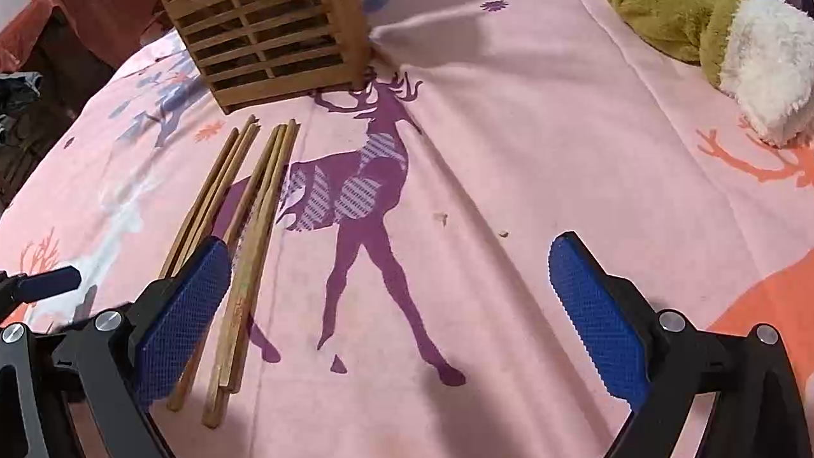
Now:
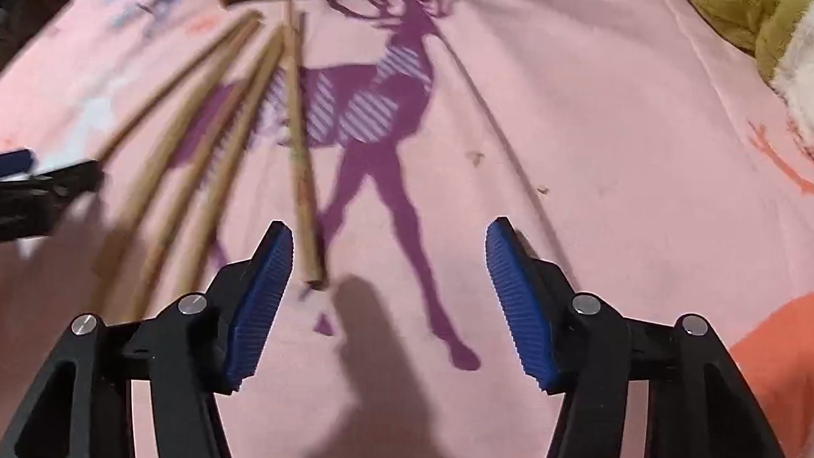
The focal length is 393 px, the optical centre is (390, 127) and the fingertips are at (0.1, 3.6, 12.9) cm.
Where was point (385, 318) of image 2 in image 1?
[385, 354]
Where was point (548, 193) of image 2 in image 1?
[508, 236]
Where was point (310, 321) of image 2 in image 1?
[326, 364]
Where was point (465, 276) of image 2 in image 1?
[447, 314]
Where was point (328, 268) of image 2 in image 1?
[338, 322]
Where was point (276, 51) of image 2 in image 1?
[275, 149]
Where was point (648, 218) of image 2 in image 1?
[601, 241]
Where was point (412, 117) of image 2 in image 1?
[392, 192]
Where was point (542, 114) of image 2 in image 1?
[503, 169]
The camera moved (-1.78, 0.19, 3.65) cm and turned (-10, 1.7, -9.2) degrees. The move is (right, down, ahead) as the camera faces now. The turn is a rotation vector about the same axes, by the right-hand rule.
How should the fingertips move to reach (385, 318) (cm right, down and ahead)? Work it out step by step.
In image 1: (385, 354)
Lens distortion: too large to triangulate
Depth ≈ 12.2 cm
Right of the camera ≈ -0.2 cm
Down from the camera ≈ 6.5 cm
From the fingertips = (right, down, depth) - fingertips = (-0.2, 6.5, 12.2) - (0.1, 3.6, 12.9) = (-0.3, 2.9, -0.7) cm
If I closed now, would that point be between the fingertips? no
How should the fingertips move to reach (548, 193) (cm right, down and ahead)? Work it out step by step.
In image 1: (508, 236)
Lens distortion: small
With the camera's turn undone = (508, 236) rotated by (10, -1.7, 9.2) degrees = (479, 180)
Disparity in x = 479 - 548 = -69 px
Pixels from centre = 479 - 390 = 89 px
Depth = (focal length × move right - pixels from centre × move ahead) / disparity = (393 × (-1.78) - 89 × 3.65) / (-69) = (-699.54 - 324.85) / (-69) = -1024.39 / (-69) = 14.8 cm
Right of the camera ≈ 6.4 cm
Down from the camera ≈ 2.7 cm
From the fingertips = (right, down, depth) - fingertips = (6.4, 2.7, 14.8) - (0.1, 3.6, 12.9) = (6.3, -0.9, 1.9) cm
If I closed now, would that point be between the fingertips? no
